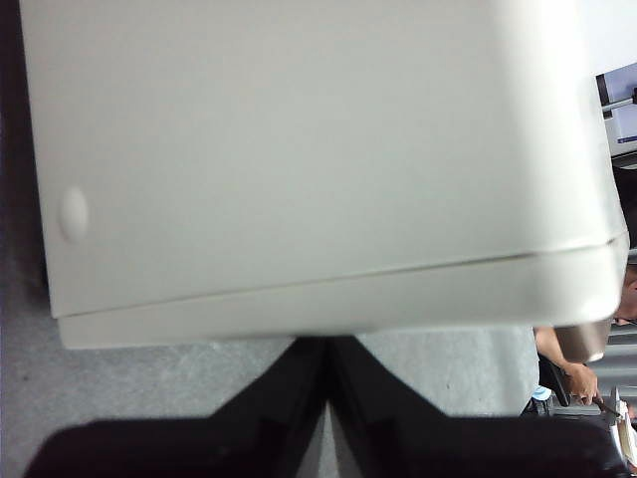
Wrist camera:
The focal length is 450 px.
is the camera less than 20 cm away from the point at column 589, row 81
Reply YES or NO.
YES
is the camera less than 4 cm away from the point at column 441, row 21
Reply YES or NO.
NO
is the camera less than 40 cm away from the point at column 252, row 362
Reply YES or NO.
YES
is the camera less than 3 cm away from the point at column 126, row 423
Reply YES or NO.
NO
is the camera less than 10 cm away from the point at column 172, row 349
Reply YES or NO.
NO
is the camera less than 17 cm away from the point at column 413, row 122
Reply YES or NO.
YES
